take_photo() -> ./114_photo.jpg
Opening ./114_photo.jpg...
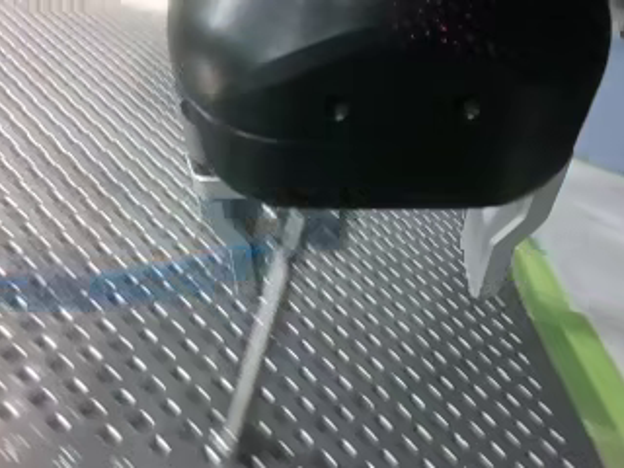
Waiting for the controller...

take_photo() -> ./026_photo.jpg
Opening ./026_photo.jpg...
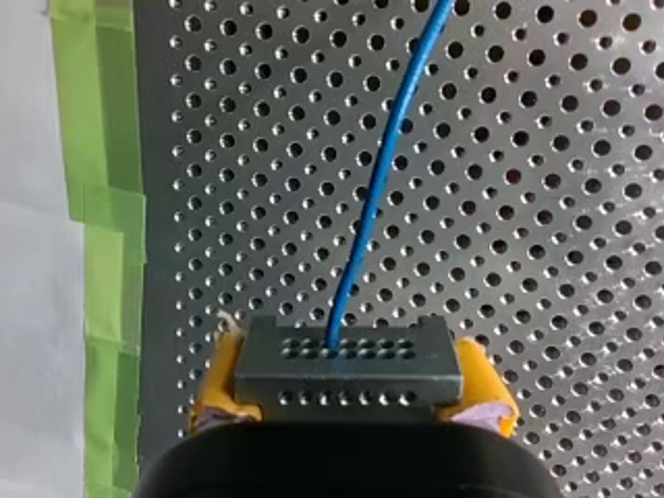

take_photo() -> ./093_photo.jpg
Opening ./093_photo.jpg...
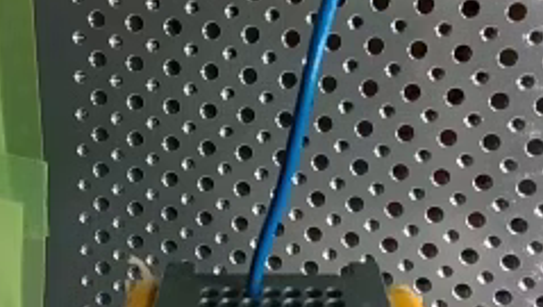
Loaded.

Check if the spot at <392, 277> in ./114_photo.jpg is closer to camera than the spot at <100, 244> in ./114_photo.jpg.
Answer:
No.
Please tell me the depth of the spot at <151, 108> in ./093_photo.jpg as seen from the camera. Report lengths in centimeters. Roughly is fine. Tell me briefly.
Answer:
The spot at <151, 108> in ./093_photo.jpg sits about 36 cm away.
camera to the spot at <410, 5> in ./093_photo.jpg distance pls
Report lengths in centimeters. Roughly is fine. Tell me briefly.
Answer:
The spot at <410, 5> in ./093_photo.jpg sits about 32 cm away.
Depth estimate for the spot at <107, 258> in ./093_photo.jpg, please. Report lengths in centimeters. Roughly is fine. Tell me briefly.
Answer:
Roughly 39 cm from the viewpoint.
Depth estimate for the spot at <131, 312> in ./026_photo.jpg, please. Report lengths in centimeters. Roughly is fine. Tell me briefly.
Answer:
Depth: 41 cm.
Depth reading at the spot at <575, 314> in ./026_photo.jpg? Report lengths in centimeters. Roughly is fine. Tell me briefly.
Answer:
It's roughly 35 cm from the lens.
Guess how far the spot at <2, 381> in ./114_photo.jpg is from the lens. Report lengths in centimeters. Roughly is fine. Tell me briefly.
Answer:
Its depth is about 24 cm.
